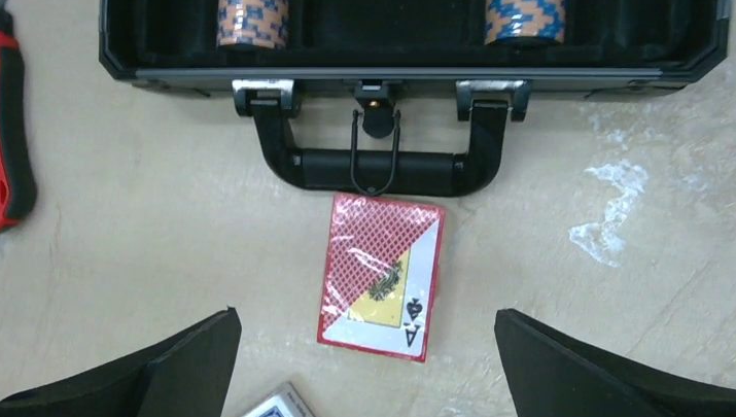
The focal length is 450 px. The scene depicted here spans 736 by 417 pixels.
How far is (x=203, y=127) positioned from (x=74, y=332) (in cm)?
17.9

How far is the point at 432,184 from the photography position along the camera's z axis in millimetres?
253

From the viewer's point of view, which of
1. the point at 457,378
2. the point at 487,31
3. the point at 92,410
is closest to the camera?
the point at 92,410

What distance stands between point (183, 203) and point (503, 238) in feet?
0.689

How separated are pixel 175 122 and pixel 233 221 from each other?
0.079m

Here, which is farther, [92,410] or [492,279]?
[492,279]

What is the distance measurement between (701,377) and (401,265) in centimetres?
17.9

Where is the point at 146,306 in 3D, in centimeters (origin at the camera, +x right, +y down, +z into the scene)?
(-15.4, 6.8, 31.2)

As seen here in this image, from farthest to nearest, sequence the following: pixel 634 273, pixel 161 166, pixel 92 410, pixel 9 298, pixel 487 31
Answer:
pixel 9 298
pixel 161 166
pixel 634 273
pixel 487 31
pixel 92 410

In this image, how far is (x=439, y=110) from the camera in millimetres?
267

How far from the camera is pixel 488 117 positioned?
0.226 metres

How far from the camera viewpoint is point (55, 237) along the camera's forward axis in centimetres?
32.5

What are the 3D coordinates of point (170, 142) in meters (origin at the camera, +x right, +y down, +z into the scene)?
(-0.134, -0.045, 0.304)

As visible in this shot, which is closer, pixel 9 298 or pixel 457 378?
pixel 457 378

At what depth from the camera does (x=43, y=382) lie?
331mm

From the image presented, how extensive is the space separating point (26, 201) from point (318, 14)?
0.804ft

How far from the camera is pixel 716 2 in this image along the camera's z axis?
194 mm

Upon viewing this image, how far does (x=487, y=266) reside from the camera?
10.48 inches

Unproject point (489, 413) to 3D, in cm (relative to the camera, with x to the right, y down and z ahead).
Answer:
(7.4, 12.4, 26.9)

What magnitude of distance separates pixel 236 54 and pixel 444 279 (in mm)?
177

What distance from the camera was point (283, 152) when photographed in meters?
0.261

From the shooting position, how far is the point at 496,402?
26.8 centimetres

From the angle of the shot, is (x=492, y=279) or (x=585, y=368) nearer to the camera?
(x=585, y=368)
